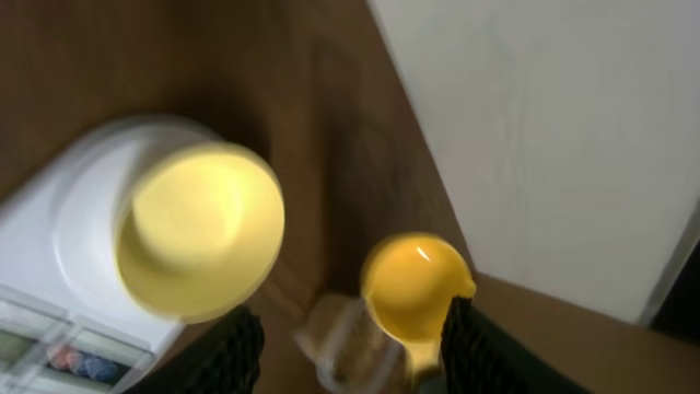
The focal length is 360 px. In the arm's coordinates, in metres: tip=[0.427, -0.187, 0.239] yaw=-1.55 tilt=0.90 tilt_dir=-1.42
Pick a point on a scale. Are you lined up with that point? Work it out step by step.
Scale: pixel (83, 340)
Where the gripper would land if it went straight down: (84, 175)
Offset right in the picture ≈ -0.025 m
Offset up in the picture ≈ -0.122 m
Picture right, in the arm's axes = (cos(yaw), sin(yaw)) = (cos(-1.55), sin(-1.55)) = (0.021, -1.000)
Picture up, in the arm's axes = (-sin(yaw), cos(yaw)) = (1.000, 0.021)
Move = offset right × picture right + offset up × picture up = -0.025 × (0.021, -1.000) + (-0.122) × (1.000, 0.021) = (-0.123, 0.022) m
Target = tip + move = (0.427, -0.187) + (-0.123, 0.022) = (0.304, -0.165) m
Length of the move = √((-0.123)² + 0.022²) = 0.125 m
Lined up (within 0.02 m)? 0.125 ≥ 0.02, so no
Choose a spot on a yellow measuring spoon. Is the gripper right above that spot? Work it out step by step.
Yellow measuring spoon: pixel (417, 275)
Where the gripper would land if it went straight down: (84, 175)
Offset right in the picture ≈ 0.115 m
Offset up in the picture ≈ -0.057 m
Picture right, in the arm's axes = (cos(yaw), sin(yaw)) = (cos(-1.55), sin(-1.55)) = (0.021, -1.000)
Picture up, in the arm's axes = (-sin(yaw), cos(yaw)) = (1.000, 0.021)
Move = offset right × picture right + offset up × picture up = 0.115 × (0.021, -1.000) + (-0.057) × (1.000, 0.021) = (-0.055, -0.116) m
Target = tip + move = (0.427, -0.187) + (-0.055, -0.116) = (0.372, -0.303) m
Length of the move = √((-0.055)² + (-0.116)²) = 0.128 m
Lined up (within 0.02 m)? 0.128 ≥ 0.02, so no
